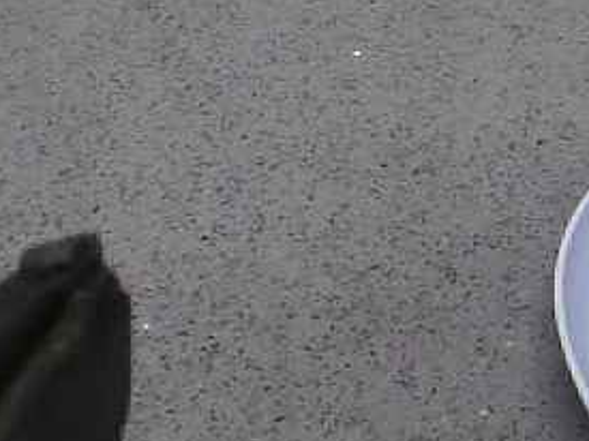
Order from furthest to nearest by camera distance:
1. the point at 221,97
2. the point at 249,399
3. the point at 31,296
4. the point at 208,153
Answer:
1. the point at 221,97
2. the point at 208,153
3. the point at 249,399
4. the point at 31,296

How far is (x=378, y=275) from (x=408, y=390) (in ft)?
0.178

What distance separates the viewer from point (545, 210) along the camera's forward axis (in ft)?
1.337

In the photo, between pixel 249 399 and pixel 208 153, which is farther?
pixel 208 153

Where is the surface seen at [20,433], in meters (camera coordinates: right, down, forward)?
(-0.021, 0.016, 0.090)

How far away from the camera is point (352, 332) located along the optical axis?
36.8cm

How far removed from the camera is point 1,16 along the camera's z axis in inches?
22.18

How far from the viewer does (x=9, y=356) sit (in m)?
0.090

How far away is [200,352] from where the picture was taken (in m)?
0.368

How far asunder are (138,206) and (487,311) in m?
0.148

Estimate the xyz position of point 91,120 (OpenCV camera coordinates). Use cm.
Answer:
(-9.0, -4.5, 48.1)

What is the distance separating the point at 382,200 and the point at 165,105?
0.400ft

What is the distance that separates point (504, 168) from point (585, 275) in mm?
92

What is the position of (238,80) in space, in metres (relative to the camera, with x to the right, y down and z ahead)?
(-0.027, -0.066, 0.498)

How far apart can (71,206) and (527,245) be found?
18.1 cm

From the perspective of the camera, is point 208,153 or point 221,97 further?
point 221,97

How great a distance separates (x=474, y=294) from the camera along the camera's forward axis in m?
0.376

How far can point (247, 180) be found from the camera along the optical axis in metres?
0.438

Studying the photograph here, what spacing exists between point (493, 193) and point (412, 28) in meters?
0.138

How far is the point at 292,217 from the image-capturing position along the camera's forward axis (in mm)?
417

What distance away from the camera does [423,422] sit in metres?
0.336

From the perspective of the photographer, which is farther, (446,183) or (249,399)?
(446,183)

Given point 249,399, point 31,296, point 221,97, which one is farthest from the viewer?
point 221,97
